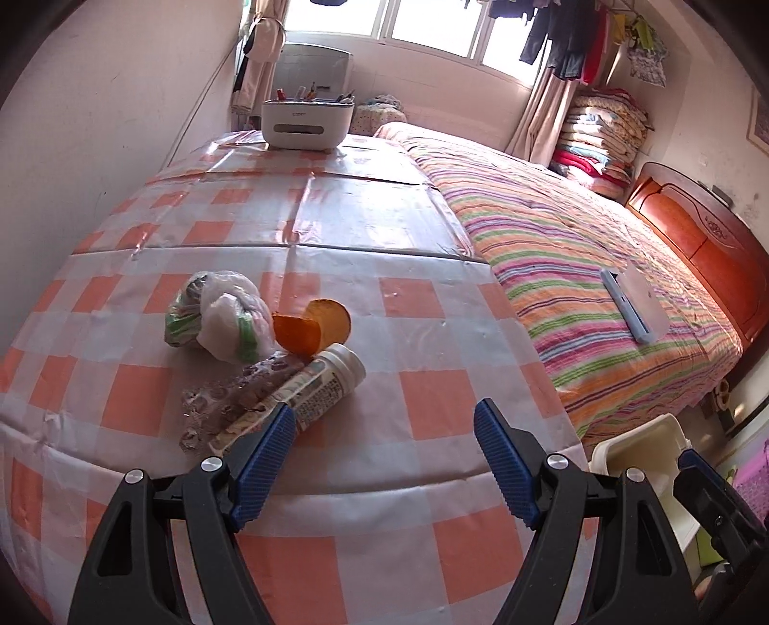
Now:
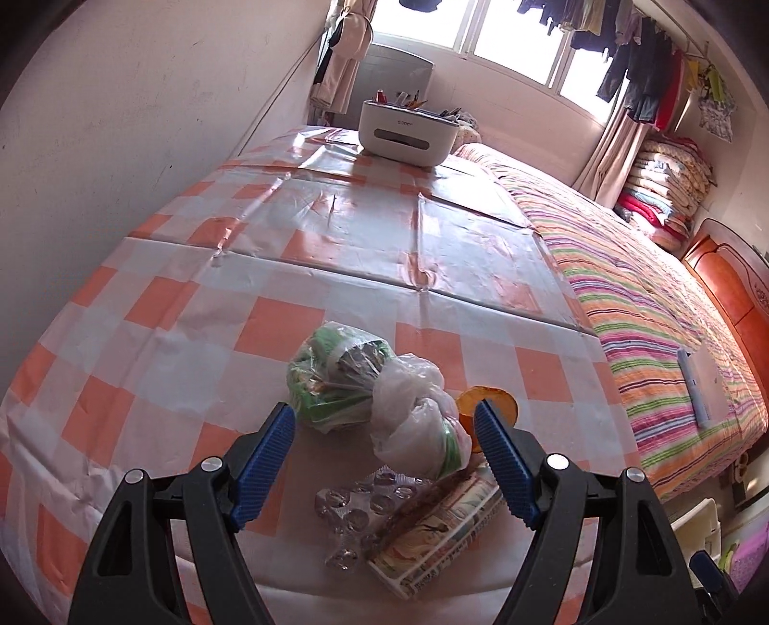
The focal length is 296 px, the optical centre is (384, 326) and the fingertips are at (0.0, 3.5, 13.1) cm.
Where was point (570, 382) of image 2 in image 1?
[444, 301]
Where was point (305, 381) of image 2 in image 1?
[172, 310]
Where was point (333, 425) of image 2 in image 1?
[187, 336]
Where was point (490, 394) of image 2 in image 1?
[321, 305]
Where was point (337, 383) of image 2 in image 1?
[187, 305]
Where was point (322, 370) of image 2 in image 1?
[181, 300]
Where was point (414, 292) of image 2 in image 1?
[284, 249]
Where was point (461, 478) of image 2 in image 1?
[290, 373]
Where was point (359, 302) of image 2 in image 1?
[236, 263]
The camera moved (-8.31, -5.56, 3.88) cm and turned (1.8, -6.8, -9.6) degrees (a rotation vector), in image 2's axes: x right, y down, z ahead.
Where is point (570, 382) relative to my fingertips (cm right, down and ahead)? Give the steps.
Same point in image 1: (444, 301)
Lens distortion: too large to triangulate
Depth by eye ≈ 23.6 cm
Right of the camera ≈ 17.6 cm
Down from the camera ≈ 5.3 cm
From the fingertips = (right, down, depth) − fingertips = (17.6, 5.3, 23.6) − (0.0, 3.5, 13.1) = (17.6, 1.8, 10.5) cm
Between the fingers? no
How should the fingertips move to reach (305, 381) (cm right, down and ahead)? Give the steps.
Same point in image 1: (172, 310)
Lens distortion: too large to triangulate
Depth by eye ≈ 14.3 cm
Right of the camera = (x − centre x) × depth ÷ focal length = (305 − 384) × 14.3 ÷ 296 = -3.8 cm
Down from the camera = (y − centre y) × depth ÷ focal length = (381 − 326) × 14.3 ÷ 296 = 2.7 cm
From the fingertips = (right, down, depth) − fingertips = (-3.8, 2.7, 14.3) − (0.0, 3.5, 13.1) = (-3.8, -0.8, 1.2) cm
Between the fingers? maybe
